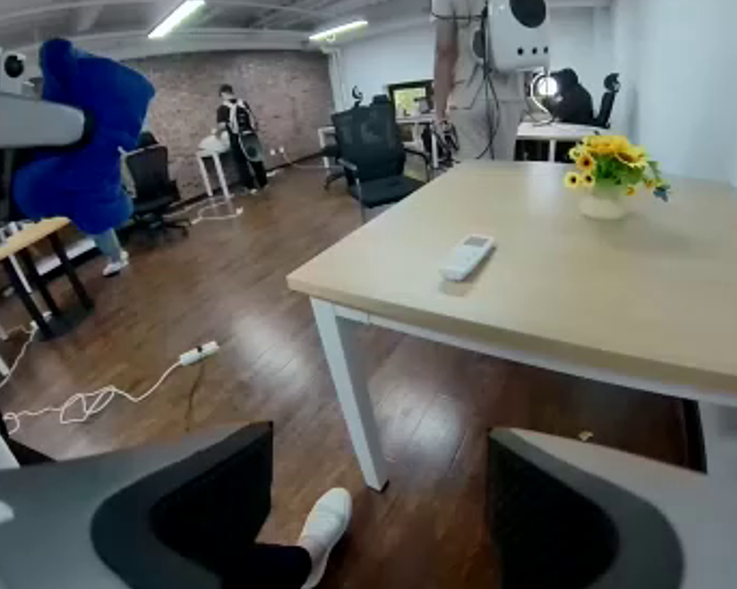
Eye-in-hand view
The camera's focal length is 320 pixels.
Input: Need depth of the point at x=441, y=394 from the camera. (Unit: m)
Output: Depth: 1.156 meters.
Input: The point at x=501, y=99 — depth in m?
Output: About 1.128 meters from the camera.
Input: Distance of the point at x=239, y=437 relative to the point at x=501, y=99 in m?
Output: That's roughly 1.455 meters.
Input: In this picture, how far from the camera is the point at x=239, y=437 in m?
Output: Looks like 0.080 meters.
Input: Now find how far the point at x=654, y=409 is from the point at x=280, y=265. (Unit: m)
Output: roughly 2.213 meters
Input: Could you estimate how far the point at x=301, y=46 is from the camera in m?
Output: Somewhere near 4.761 meters.
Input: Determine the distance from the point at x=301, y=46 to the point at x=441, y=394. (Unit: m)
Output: Approximately 6.115 meters.
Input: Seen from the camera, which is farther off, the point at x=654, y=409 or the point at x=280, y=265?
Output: Probably the point at x=280, y=265.
